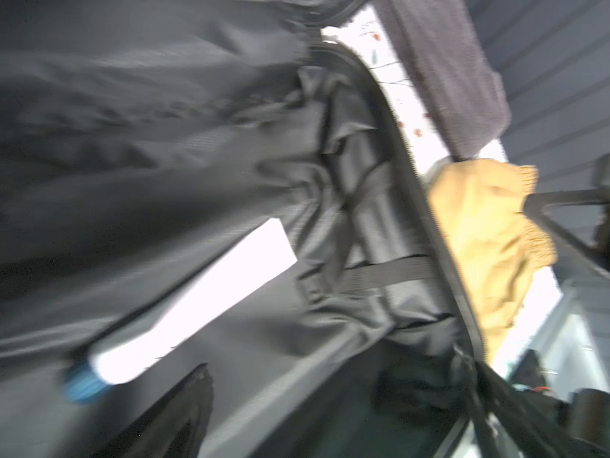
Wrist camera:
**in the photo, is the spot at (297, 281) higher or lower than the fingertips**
higher

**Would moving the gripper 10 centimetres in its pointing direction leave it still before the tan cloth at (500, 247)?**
yep

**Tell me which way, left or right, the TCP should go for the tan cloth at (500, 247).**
right

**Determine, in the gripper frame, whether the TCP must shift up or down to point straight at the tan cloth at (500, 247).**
down

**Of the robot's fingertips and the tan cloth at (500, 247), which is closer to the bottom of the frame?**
the robot's fingertips

